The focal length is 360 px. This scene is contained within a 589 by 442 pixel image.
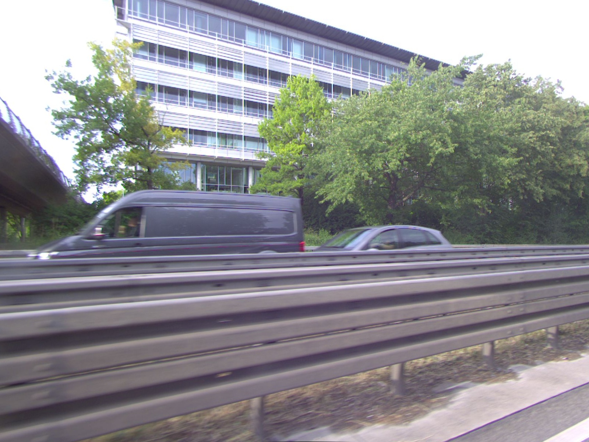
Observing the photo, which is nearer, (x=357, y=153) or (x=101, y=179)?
(x=357, y=153)

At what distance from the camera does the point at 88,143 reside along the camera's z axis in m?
20.2

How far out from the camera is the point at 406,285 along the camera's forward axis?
2.88m

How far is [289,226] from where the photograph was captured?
1045cm

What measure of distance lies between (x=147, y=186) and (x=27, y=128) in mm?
6787

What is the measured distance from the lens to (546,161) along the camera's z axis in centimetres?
2514

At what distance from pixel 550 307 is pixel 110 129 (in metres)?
23.2

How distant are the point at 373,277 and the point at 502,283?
1604 mm

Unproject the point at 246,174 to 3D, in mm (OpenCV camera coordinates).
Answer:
(-4908, -4627, 37571)

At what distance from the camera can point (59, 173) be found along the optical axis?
24818 mm

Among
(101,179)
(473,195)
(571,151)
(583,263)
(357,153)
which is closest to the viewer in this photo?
(583,263)

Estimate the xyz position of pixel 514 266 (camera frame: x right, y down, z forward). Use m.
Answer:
(2.49, 0.50, 4.00)

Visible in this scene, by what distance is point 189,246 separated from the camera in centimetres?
910

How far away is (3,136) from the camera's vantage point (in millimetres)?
15120

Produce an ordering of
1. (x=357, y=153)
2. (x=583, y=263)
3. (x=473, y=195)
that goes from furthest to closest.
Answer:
(x=473, y=195) > (x=357, y=153) > (x=583, y=263)

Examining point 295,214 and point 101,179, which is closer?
point 295,214

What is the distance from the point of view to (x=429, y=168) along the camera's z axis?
881 inches

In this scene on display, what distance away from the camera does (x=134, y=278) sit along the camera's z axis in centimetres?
367

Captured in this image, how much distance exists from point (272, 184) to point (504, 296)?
21311 millimetres

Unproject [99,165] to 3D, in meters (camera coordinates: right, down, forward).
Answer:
(-10.87, -3.00, 20.76)

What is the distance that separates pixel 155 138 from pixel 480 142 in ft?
64.4

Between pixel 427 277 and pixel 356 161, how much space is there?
1574 centimetres

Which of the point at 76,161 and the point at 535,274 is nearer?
the point at 535,274
